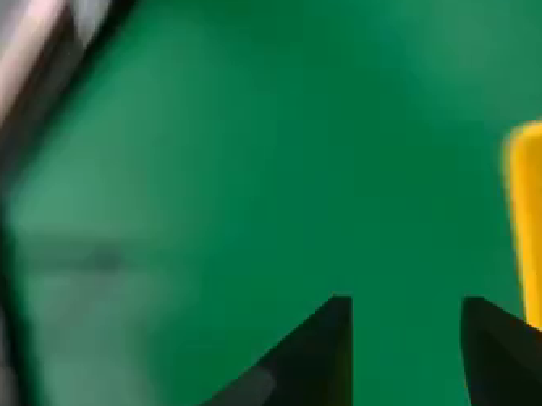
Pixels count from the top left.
Estimate how far from the lens the point at column 162, row 246 is.
0.440 m
Tell me which of the point at column 470, row 377 and the point at column 448, row 190 sits nearer to the lens.
the point at column 470, row 377
i need the depth for the point at column 491, row 172
0.237 m
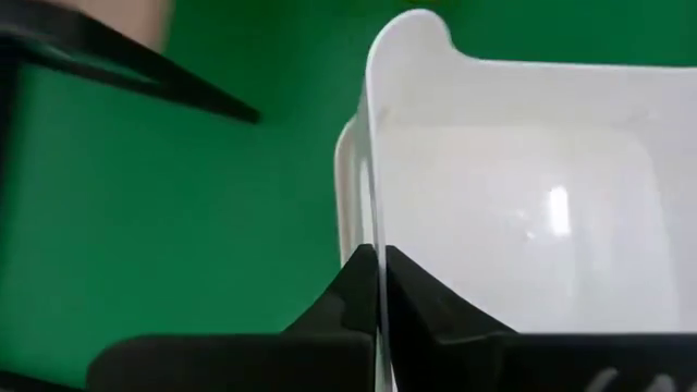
Estimate how far from the lens the point at column 648, row 36 is.
0.263 m
Tell me which of the point at column 368, row 257 and the point at column 456, row 126 sits nearer to the lens.
the point at column 368, row 257
i need the depth for the point at column 410, row 180
0.165 m
